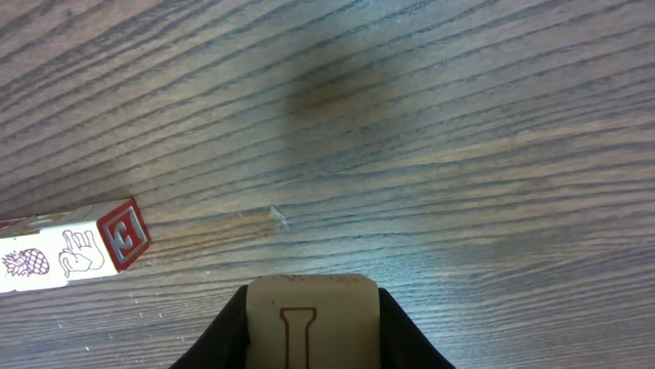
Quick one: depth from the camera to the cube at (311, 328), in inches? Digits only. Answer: 3.2
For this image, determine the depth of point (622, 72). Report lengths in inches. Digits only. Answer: 5.6
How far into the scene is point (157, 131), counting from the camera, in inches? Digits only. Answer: 6.5
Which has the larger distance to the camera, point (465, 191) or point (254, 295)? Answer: point (465, 191)
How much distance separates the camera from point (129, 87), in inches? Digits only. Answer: 6.3
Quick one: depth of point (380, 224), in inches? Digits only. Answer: 6.9
